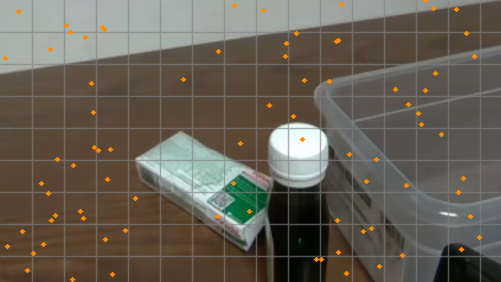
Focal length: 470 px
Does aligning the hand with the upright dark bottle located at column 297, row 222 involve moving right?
yes
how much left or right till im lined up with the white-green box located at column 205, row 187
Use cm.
right 0.3 cm
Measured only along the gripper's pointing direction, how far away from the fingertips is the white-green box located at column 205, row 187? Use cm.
20.2 cm
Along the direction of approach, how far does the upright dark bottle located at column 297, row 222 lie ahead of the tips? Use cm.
11.8 cm
